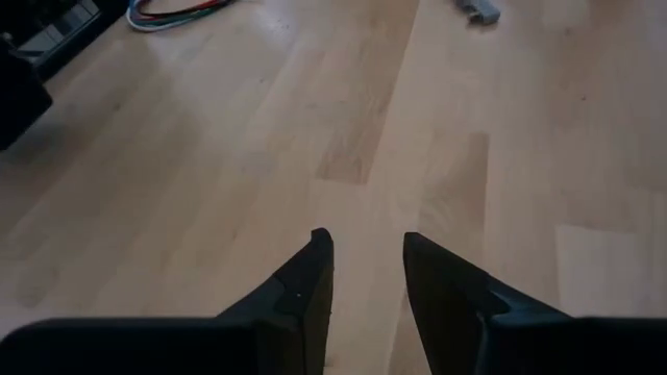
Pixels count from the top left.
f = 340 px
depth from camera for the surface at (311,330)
6.9 centimeters

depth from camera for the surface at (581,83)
28.7 centimeters

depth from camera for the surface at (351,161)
28.1 centimeters

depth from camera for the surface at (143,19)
49.1 centimeters

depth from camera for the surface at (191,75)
40.1 centimeters

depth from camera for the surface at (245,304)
6.3 centimeters

